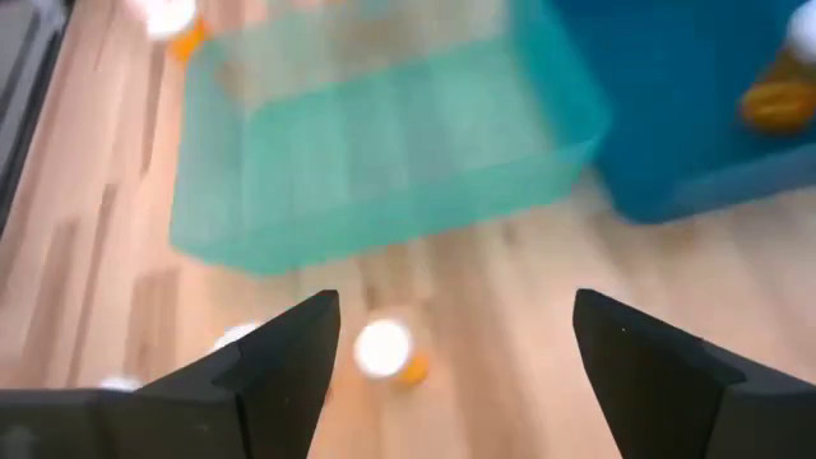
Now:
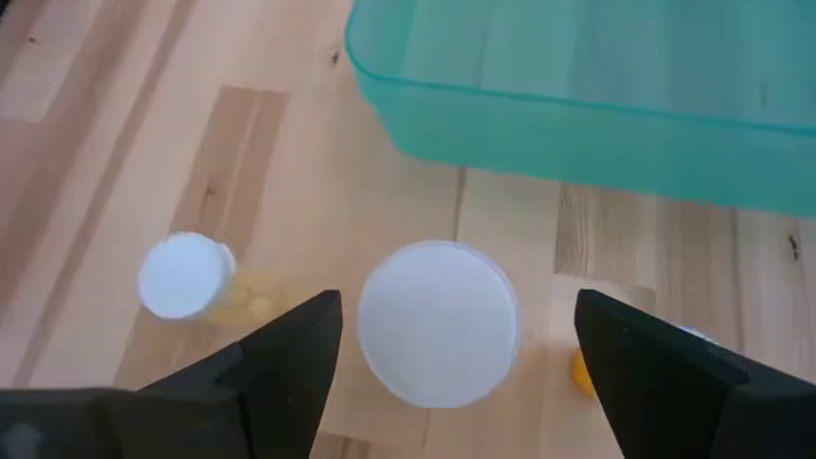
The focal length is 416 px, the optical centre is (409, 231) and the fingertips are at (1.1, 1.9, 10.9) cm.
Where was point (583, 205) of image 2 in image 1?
[376, 262]
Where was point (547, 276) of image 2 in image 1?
[364, 317]
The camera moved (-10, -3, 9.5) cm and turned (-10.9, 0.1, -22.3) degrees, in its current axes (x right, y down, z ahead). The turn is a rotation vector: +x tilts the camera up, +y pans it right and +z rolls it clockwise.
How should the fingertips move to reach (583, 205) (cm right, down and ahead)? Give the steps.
In image 1: (376, 262)
Lens distortion: small
With the camera's turn undone = (376, 262) rotated by (10.9, -0.1, 22.3) degrees = (381, 169)
Disparity in x = 381 - 583 = -202 px
Pixels from centre = 381 - 409 = -28 px
Depth = (focal length · move right - pixels from centre · move ahead) / disparity = (416 · (-10) - (-28) · 9.5) / (-202) = (-4160 - (-266)) / (-202) = -3894 / (-202) = 19.3 cm
Right of the camera = (x - centre x) · depth / focal length = (583 - 409) · 19.3 / 416 = 8.1 cm
Down from the camera = (y - centre y) · depth / focal length = (205 - 231) · 19.3 / 416 = -1.2 cm
From the fingertips = (right, down, depth) - fingertips = (8.1, -1.2, 19.3) - (1.1, 1.9, 10.9) = (7.0, -3.1, 8.4) cm
Would closing now pinch that exact spot? no
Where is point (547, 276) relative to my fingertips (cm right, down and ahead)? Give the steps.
In image 1: (364, 317)
Lens distortion: small
With the camera's turn undone = (364, 317) rotated by (10.9, -0.1, 22.3) degrees = (350, 216)
Disparity in x = 350 - 547 = -197 px
Pixels from centre = 350 - 409 = -59 px
Depth = (focal length · move right - pixels from centre · move ahead) / disparity = (416 · (-10) - (-59) · 9.5) / (-197) = (-4160 - (-560.5)) / (-197) = -3599.5 / (-197) = 18.3 cm
Right of the camera = (x - centre x) · depth / focal length = (547 - 409) · 18.3 / 416 = 6.1 cm
Down from the camera = (y - centre y) · depth / focal length = (276 - 231) · 18.3 / 416 = 2.0 cm
From the fingertips = (right, down, depth) - fingertips = (6.1, 2.0, 18.3) - (1.1, 1.9, 10.9) = (5.0, 0.1, 7.4) cm
Would closing now pinch that exact spot? no
